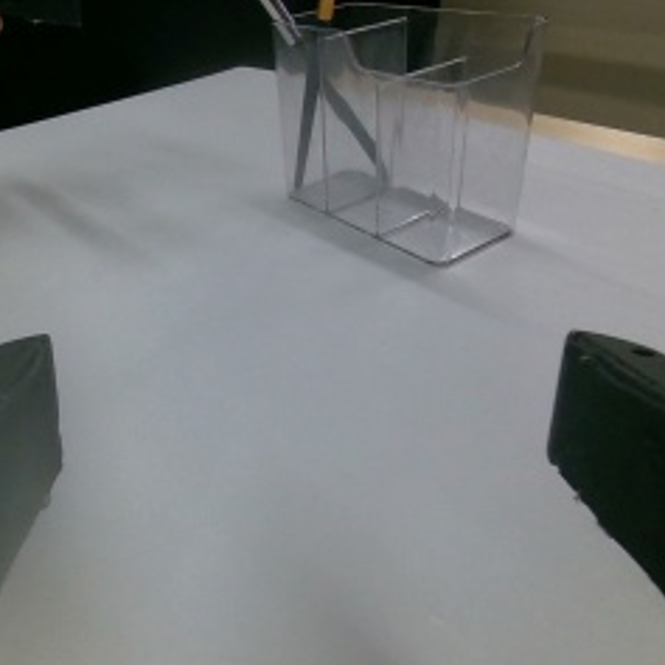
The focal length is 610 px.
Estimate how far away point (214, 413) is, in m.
0.225
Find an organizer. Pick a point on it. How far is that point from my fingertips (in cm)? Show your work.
Where the fingertips would meet: at (299, 362), depth ≈ 11.2 cm
Organizer: at (408, 82), depth ≈ 25.5 cm
Ahead = object depth - fingertip depth = 25.5 - 11.2 = 14.3 cm
Right of the fingertips ≈ 5.7 cm
Down from the fingertips ≈ -10.9 cm
Total distance = √(ahead² + right² + down²) = √(14.3² + 5.7² + (-10.9)²) = 18.9 cm
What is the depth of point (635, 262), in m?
0.273
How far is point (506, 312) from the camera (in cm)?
25.4
